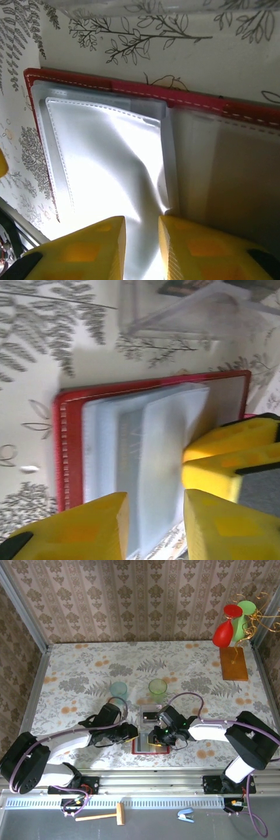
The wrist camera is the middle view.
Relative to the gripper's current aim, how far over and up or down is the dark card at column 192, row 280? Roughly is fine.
right by 0.02 meters, then up by 0.08 meters
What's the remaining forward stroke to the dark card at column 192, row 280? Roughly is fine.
0.06 meters
